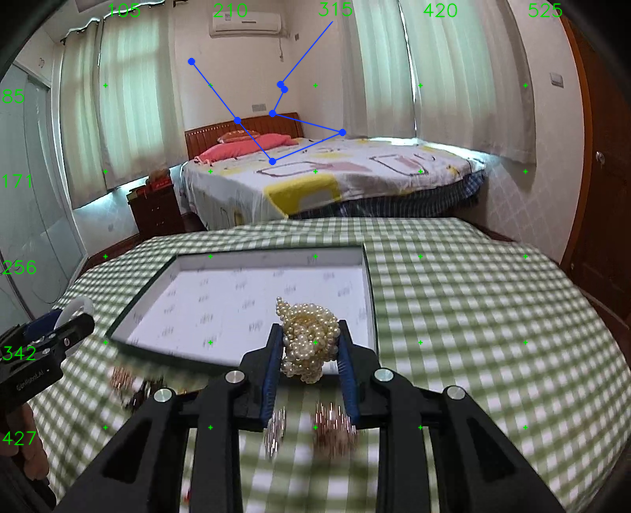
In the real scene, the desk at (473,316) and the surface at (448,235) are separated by 10.7 inches, point to point.
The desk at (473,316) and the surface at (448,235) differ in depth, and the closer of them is the desk at (473,316).
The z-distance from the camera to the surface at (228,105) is 83.0 inches.
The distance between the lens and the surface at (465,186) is 42.6 inches.
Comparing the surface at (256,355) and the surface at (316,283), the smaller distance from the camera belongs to the surface at (256,355).
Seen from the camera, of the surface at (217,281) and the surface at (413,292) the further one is the surface at (217,281).
